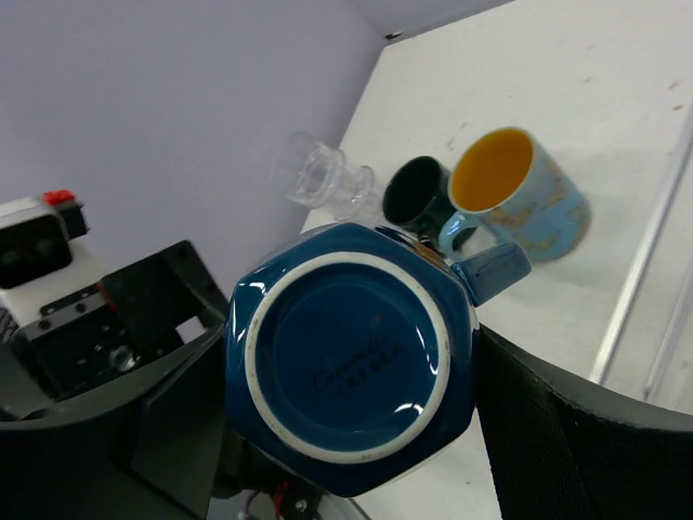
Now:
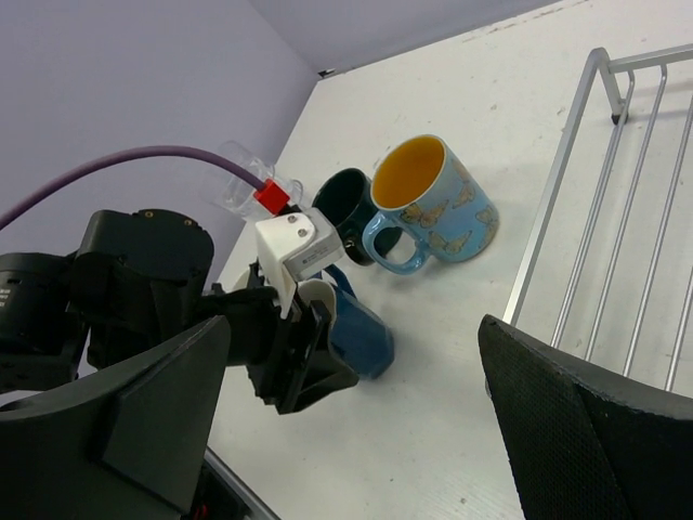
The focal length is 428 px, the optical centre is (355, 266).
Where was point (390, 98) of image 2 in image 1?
[465, 66]
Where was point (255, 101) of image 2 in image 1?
[320, 73]
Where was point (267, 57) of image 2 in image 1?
[332, 25]
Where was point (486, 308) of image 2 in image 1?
[573, 313]
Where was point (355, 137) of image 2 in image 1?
[427, 111]
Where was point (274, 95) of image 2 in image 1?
[340, 65]
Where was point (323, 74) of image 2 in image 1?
[390, 37]
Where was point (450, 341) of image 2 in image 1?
[532, 346]
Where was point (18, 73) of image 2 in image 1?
[100, 68]
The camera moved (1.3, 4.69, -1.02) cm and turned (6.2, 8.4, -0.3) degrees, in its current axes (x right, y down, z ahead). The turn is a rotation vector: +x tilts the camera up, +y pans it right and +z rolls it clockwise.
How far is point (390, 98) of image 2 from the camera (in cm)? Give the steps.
In image 1: (465, 66)
Lens distortion: small
Corrected for the turn = (465, 66) rotated by (-6.2, -8.4, 0.3) degrees = (398, 125)
Parallax in y = 125 − 98 = 27 px
Pixels from centre = 125 − 266 = -141 px
Depth = (focal length × move down − pixels from centre × move ahead) / parallax = (428 × 4.69 − (-141) × (-1.02)) / 27 = (2007.32 − 143.82) / 27 = 1863.5 / 27 = 69.0 cm
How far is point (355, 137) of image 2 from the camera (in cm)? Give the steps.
In image 1: (427, 111)
Lens distortion: small
Corrected for the turn = (427, 111) rotated by (-6.2, -8.4, 0.3) degrees = (363, 164)
Parallax in y = 164 − 137 = 27 px
Pixels from centre = 164 − 266 = -102 px
Depth = (focal length × move down − pixels from centre × move ahead) / parallax = (428 × 4.69 − (-102) × (-1.02)) / 27 = (2007.32 − 104.04) / 27 = 1903.28 / 27 = 70.5 cm
